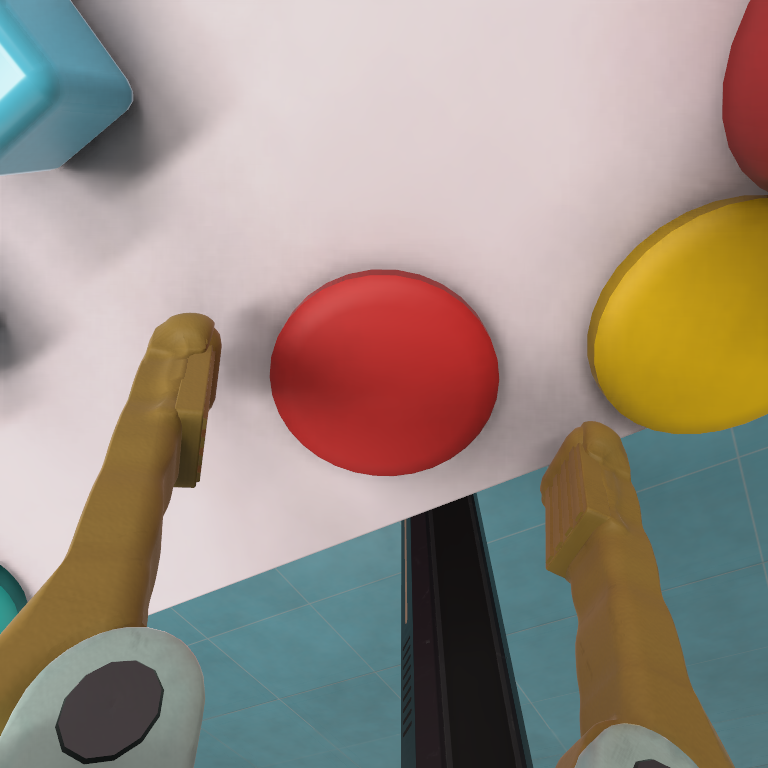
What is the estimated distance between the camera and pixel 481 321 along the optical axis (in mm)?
138

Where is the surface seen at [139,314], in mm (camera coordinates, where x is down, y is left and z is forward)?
(-21, 76, 141)

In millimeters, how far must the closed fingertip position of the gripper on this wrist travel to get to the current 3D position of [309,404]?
28

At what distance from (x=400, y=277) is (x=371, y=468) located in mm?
66

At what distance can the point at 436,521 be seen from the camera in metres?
0.662

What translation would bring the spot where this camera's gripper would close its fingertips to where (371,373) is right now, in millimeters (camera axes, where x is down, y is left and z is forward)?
(-11, 7, 3)

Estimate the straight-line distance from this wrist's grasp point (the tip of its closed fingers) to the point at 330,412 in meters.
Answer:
0.022

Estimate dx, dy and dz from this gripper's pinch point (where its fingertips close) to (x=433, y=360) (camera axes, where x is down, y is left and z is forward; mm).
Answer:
(-15, -12, 0)

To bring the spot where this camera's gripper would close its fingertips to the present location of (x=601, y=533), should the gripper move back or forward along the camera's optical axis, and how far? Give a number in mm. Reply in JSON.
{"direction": "back", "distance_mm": 35}

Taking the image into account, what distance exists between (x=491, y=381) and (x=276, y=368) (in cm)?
6.6

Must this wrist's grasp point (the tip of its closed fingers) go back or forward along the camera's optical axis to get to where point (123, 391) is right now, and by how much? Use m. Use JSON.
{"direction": "forward", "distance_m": 0.019}

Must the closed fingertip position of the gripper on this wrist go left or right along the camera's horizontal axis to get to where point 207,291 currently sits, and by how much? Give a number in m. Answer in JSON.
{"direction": "left", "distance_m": 0.056}

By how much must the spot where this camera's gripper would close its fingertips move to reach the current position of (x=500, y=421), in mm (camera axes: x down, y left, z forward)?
(5, -37, 20)

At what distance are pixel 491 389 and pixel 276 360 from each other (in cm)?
6.6

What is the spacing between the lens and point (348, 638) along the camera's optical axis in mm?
1635

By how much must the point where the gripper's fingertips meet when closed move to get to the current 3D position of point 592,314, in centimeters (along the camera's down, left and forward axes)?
(-2.8, -5.9, 0.0)

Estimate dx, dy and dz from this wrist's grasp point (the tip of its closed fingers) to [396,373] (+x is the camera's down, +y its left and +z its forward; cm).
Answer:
(-1.1, -0.1, 0.2)

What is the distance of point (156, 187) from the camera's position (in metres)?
0.123

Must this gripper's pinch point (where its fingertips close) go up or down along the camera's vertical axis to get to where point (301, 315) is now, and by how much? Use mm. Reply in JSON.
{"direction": "up", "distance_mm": 27}

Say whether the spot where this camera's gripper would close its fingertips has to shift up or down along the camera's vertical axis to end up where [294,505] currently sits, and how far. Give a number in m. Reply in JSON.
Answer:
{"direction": "down", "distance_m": 0.040}
